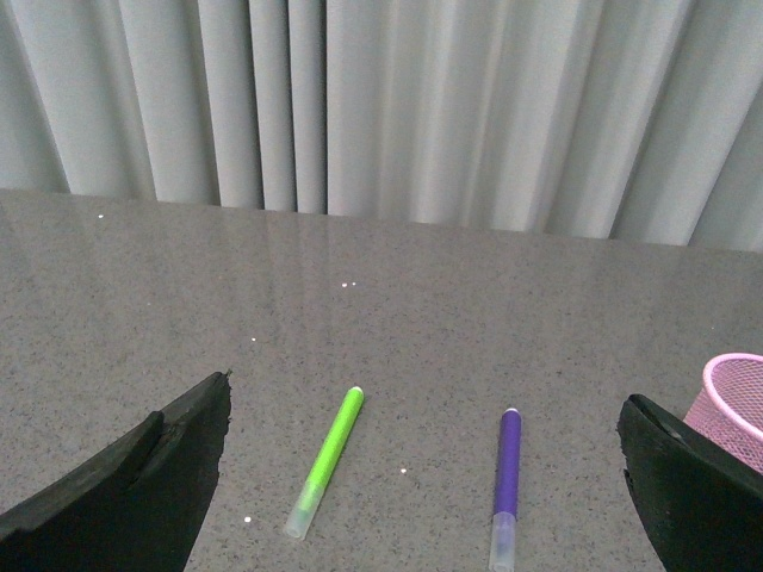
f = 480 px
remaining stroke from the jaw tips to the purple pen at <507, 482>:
147 millimetres
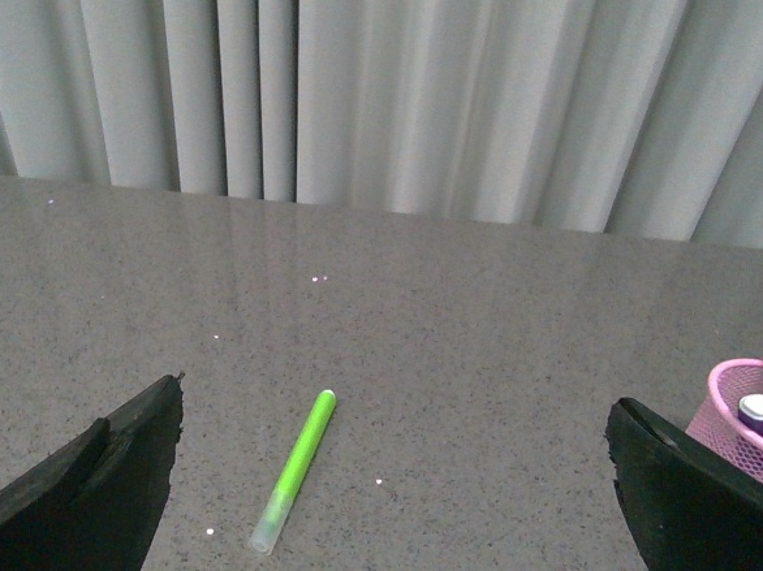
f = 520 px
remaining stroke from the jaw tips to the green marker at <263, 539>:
118 millimetres
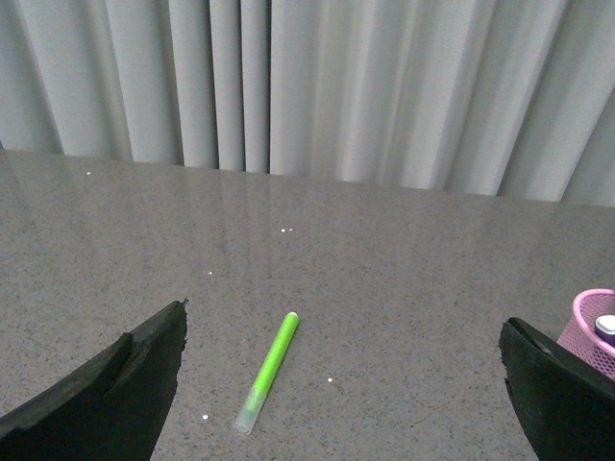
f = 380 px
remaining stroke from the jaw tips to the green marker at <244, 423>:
117 millimetres
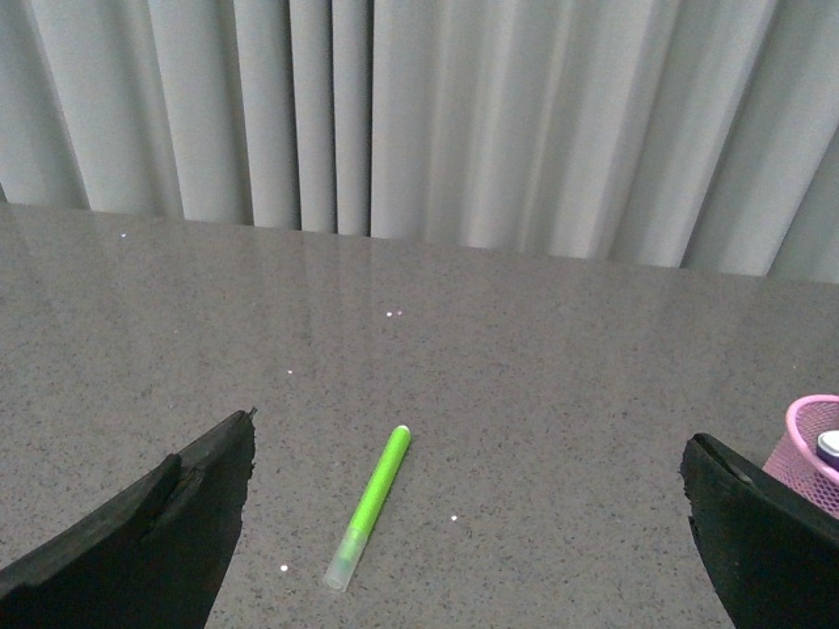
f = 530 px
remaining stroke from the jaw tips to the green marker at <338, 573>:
119 millimetres
